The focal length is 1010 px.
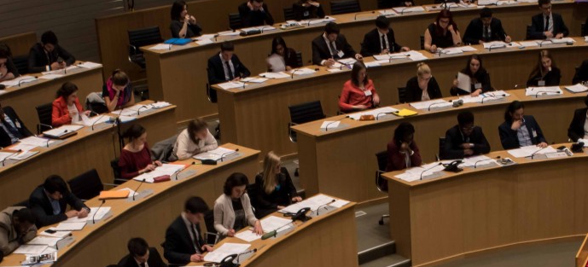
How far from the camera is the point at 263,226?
8.85 m

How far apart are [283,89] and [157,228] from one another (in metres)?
3.31

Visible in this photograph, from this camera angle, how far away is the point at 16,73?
13.2 metres

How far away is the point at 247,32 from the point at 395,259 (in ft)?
17.3

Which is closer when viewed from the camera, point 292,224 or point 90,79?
point 292,224

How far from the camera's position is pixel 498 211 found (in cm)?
1020

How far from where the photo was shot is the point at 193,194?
10143 millimetres

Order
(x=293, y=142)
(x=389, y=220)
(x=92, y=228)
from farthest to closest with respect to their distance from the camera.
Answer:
1. (x=293, y=142)
2. (x=389, y=220)
3. (x=92, y=228)

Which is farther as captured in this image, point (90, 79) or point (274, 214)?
point (90, 79)

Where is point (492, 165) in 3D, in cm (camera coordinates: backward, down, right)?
(-1005, 32, 200)

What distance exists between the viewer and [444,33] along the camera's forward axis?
13767 millimetres

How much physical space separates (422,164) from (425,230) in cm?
94

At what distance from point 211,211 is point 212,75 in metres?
3.84

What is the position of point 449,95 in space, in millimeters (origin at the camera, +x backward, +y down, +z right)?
(-13466, -516, 2080)

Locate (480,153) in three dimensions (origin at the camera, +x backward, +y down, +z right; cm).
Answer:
(-1069, 22, 199)

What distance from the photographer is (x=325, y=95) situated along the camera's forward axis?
12846mm

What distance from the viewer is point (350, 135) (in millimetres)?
11008

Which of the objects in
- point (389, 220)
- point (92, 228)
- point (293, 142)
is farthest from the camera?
point (293, 142)

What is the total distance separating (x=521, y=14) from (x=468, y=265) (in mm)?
6285

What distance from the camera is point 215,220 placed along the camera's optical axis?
9.07 metres

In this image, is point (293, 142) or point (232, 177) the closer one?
point (232, 177)

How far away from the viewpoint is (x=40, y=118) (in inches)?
471

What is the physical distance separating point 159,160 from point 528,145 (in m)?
3.90
